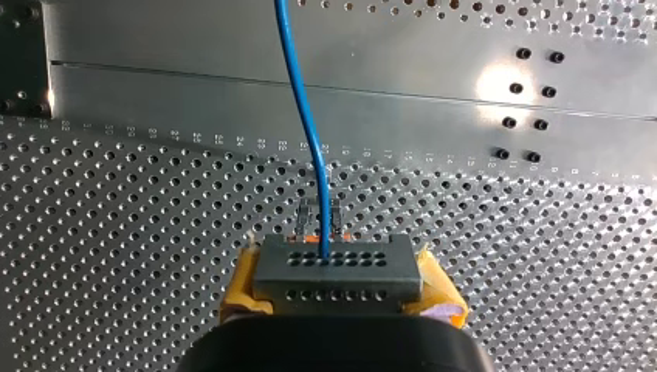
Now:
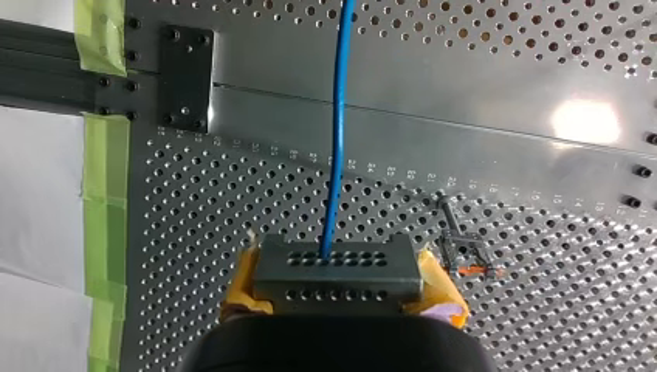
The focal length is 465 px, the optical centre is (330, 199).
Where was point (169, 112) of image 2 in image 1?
[3, 98]
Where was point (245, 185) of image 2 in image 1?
[104, 172]
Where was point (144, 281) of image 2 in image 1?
[9, 288]
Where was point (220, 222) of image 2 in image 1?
[83, 215]
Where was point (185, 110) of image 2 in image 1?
[22, 95]
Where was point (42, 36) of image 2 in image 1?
out of view
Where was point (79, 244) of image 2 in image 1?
out of view
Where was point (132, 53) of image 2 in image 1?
out of view
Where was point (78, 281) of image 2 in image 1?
out of view
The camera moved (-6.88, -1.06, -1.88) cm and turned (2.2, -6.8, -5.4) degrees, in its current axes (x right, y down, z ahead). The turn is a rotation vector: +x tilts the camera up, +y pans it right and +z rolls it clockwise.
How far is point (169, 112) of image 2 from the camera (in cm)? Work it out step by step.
Match in image 1: (3, 98)
Lens distortion: small
With the camera's turn undone = (3, 98) rotated by (-2.2, 6.8, 5.4) degrees = (91, 97)
Parallax in x = 91 - 169 = -78 px
Pixels from centre = 91 - 330 = -239 px
Depth = (focal length * move right - pixels from centre * move ahead) / parallax = (465 * (-6.88) - (-239) * (-1.88)) / (-78) = (-3199.2 - 449.32) / (-78) = -3648.52 / (-78) = 46.8 cm
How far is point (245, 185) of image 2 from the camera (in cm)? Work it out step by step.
Match in image 1: (104, 172)
Lens distortion: small
With the camera's turn undone = (104, 172) rotated by (-2.2, 6.8, 5.4) degrees = (172, 173)
Parallax in x = 172 - 245 = -73 px
Pixels from centre = 172 - 330 = -158 px
Depth = (focal length * move right - pixels from centre * move ahead) / parallax = (465 * (-6.88) - (-158) * (-1.88)) / (-73) = (-3199.2 - 297.04) / (-73) = -3496.24 / (-73) = 47.9 cm
